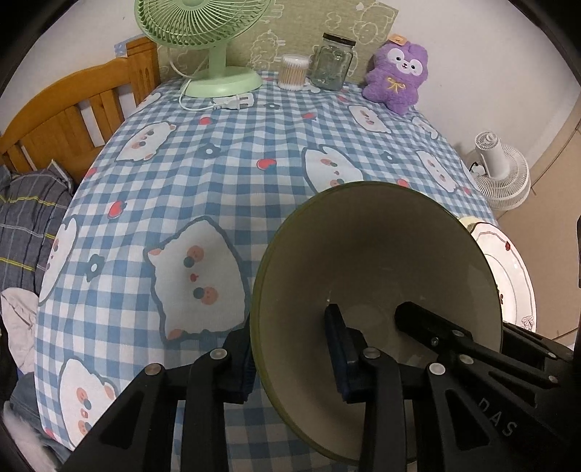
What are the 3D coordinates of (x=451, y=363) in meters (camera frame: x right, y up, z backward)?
(0.064, -0.044, -0.065)

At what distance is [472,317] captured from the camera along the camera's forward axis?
0.310ft

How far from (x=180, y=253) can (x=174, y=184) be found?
86 mm

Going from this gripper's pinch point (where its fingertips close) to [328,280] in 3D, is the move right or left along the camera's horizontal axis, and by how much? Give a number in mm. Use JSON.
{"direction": "right", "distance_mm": 20}

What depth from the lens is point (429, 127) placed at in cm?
40.1

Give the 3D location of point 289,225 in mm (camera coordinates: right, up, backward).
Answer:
(-1, 11, -89)

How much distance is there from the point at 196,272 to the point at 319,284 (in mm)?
105

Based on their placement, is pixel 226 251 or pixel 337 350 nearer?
pixel 337 350

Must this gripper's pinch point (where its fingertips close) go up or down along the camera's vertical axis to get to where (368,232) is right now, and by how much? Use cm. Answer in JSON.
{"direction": "up", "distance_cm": 4.7}

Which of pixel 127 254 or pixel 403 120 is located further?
pixel 403 120

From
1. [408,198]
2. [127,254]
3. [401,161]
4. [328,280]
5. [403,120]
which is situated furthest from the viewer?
[403,120]

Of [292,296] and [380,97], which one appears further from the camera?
[380,97]

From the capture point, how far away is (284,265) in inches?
3.63

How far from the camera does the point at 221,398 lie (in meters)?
0.06

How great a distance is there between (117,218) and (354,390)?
248 mm

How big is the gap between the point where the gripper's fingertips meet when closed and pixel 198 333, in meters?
0.08

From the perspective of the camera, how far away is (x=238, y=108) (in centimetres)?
29.9

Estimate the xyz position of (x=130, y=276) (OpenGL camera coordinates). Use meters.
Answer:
(-0.141, -0.020, -0.156)

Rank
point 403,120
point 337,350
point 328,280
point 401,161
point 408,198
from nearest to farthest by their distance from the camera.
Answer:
point 337,350 → point 408,198 → point 328,280 → point 401,161 → point 403,120

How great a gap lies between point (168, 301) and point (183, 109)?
320mm

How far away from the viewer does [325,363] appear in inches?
4.54

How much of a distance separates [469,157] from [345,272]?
966 millimetres

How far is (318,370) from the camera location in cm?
10.9

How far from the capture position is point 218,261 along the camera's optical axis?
178mm

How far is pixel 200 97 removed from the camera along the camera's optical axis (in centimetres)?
31.2

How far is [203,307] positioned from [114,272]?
0.314 feet

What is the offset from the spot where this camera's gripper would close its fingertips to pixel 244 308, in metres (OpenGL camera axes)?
(-0.037, -0.007, -0.035)
